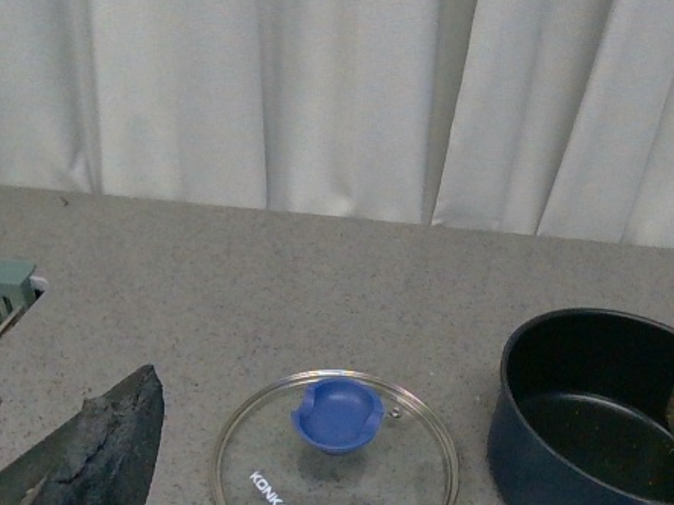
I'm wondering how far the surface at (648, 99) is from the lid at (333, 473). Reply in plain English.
About 48.5 cm apart.
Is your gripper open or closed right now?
My gripper looks open.
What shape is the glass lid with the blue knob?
Round, like a disc
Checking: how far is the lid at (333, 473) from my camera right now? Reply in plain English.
The camera is 41.2 cm from the lid at (333, 473).
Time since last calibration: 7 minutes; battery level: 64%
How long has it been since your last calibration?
It has been 7 minutes since my last calibration.
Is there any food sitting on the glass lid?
No, there isn't.
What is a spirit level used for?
A spirit level is used to check whether a surface is perfectly horizontal or vertical.
